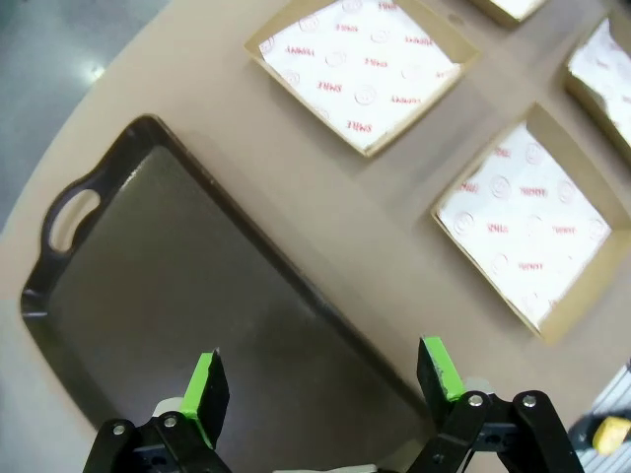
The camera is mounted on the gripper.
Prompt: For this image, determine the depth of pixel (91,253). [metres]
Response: 0.310 m

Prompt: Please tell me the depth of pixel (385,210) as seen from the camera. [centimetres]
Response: 27.1 cm

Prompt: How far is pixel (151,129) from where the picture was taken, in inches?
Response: 11.2 in

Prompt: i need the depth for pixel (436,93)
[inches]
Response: 10.3 in

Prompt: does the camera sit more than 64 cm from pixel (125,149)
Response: no

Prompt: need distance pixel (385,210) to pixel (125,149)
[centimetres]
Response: 23.7 cm

